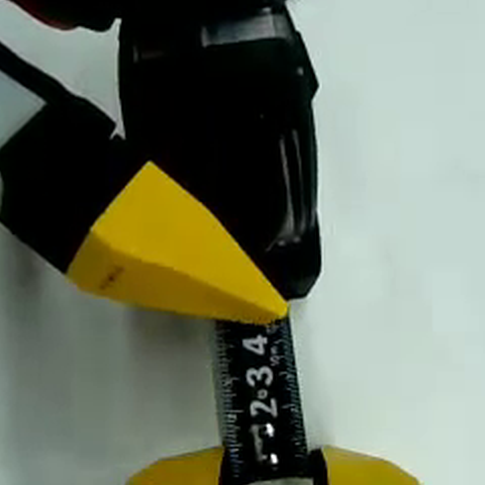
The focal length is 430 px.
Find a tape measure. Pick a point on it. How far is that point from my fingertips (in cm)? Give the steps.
Where the fingertips would meet: pixel (289, 444), depth: about 12.5 cm
Tape measure: pixel (259, 405), depth: about 11.5 cm
Forward = object depth - fingertip depth = 11.5 - 12.5 = -1.0 cm
Right of the fingertips: about -0.9 cm
Down from the fingertips: about -1.8 cm
Total distance = sqrt(forward^2 + right^2 + down^2) = sqrt((-1.0)^2 + (-0.9)^2 + (-1.8)^2) = 2.2 cm
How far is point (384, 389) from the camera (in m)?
0.13
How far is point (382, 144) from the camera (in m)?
0.17
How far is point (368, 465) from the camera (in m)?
0.09
